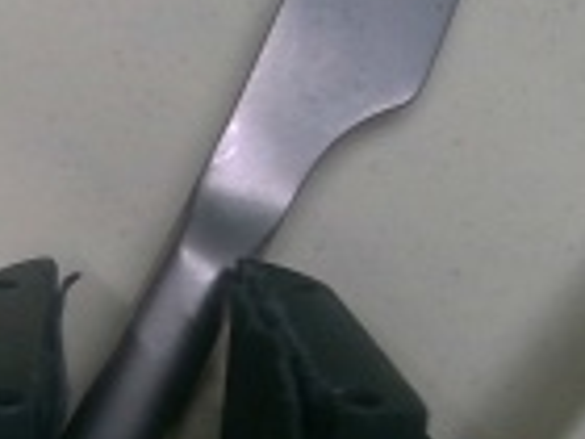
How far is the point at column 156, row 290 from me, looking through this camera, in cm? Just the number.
10.8
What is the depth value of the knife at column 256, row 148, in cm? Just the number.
11.7
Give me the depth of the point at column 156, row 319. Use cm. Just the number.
10.7
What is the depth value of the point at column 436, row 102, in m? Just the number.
0.127
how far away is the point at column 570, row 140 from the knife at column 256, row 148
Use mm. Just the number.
40
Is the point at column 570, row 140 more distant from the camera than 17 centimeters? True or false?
False
